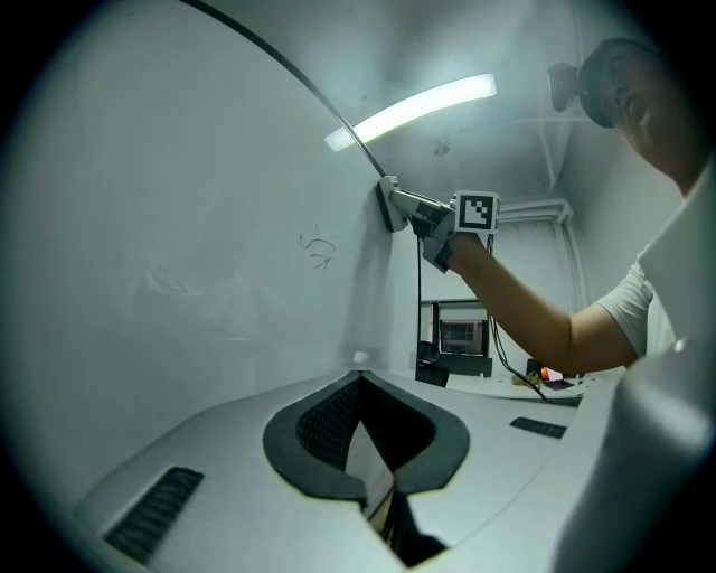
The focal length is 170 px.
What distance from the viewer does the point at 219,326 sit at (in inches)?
3.73

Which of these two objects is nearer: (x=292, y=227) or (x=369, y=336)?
(x=292, y=227)

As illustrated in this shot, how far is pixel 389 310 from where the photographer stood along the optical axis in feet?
1.11

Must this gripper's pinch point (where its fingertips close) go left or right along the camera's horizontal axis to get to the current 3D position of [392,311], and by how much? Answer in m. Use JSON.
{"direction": "right", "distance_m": 0.062}

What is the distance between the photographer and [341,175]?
0.22m

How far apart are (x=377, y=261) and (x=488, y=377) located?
233.2cm

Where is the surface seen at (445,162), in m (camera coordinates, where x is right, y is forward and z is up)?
(1.000, 1.559, 1.423)

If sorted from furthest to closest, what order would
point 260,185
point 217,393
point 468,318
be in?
point 468,318
point 260,185
point 217,393

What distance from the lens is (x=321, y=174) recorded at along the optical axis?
18.7 centimetres

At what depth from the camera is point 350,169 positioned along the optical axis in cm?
24.4

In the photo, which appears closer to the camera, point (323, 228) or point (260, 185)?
point (260, 185)

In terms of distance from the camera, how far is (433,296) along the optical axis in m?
2.36

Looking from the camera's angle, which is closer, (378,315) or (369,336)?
(369,336)

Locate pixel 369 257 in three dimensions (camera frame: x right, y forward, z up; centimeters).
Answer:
(1.8, 27.7, 4.7)

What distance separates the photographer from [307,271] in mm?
166

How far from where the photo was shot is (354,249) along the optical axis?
24.0cm

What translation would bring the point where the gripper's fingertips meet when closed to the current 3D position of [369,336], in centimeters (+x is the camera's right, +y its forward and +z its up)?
(1.0, 15.3, -2.6)

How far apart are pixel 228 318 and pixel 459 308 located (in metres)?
2.61

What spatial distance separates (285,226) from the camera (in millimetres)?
145

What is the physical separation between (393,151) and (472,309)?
221.1cm

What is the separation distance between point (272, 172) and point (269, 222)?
0.05 meters

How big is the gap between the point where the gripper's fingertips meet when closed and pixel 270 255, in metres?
0.12

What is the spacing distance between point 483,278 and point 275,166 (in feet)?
1.08

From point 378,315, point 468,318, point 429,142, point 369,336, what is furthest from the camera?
point 468,318

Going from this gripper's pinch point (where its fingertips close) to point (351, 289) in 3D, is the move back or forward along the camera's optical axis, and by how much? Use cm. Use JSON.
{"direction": "forward", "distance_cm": 11.9}

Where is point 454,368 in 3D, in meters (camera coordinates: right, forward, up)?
(1.256, 1.909, -1.079)

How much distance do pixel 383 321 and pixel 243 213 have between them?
0.879ft
